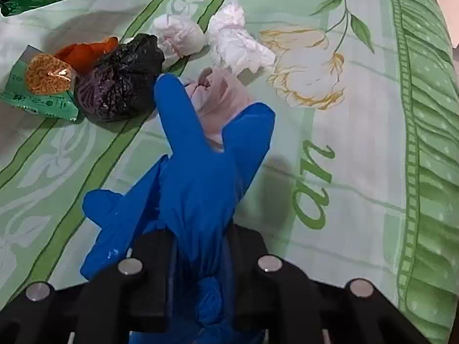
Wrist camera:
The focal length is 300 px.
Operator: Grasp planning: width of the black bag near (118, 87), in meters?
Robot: about 0.077 meters
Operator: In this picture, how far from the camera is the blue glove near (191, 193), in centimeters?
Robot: about 10.7 centimeters
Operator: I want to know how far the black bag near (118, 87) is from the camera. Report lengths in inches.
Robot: about 8.7 inches
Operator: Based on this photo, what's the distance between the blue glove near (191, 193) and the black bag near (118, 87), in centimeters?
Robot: about 13.9 centimeters
